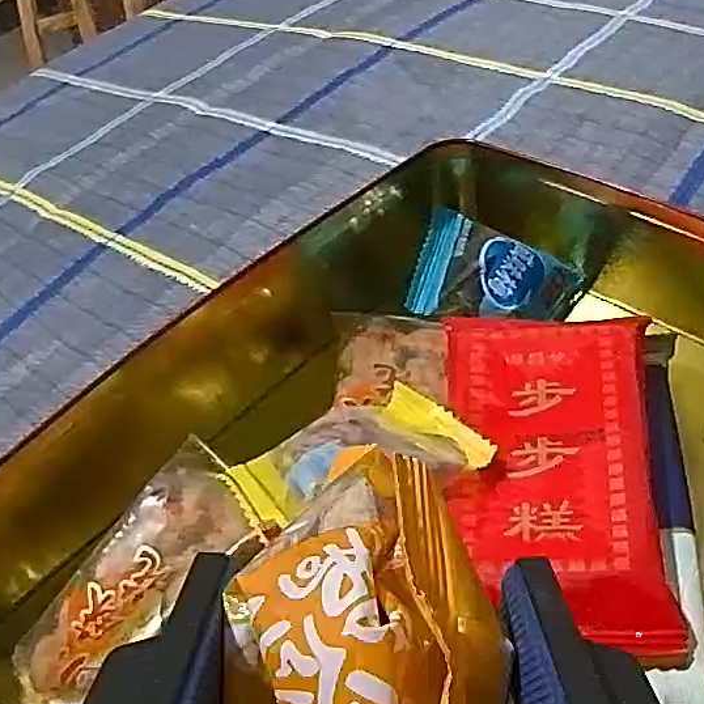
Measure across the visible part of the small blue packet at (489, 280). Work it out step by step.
Actual size ≈ 5.4 cm
Opposite edges: (418, 256), (568, 307)
Size in pixels = sqrt((568 - 418)^2 + (307 - 256)^2) = 158 px
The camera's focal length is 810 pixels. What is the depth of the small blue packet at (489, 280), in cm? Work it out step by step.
Depth = focal length * actual size / size in pixels = 810 * 5.4 / 158 = 27.7 cm
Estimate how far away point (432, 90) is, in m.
0.411
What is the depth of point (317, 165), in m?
0.370
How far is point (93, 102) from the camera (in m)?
0.480
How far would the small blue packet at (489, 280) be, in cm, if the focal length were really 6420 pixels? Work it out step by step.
Depth = focal length * actual size / size in pixels = 6420 * 5.4 / 158 = 219.4 cm
